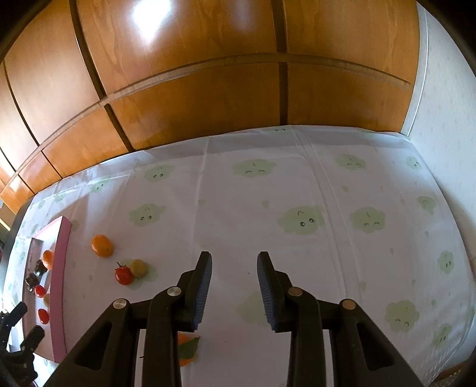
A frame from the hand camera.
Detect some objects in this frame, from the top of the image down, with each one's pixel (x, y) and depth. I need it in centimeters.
1. orange fruit: [102, 246], 21.4 cm
2. green round fruit: [139, 268], 19.9 cm
3. red tomato: [124, 276], 19.1 cm
4. orange fruit: [182, 338], 13.9 cm
5. orange fruit with leaf: [188, 344], 13.4 cm

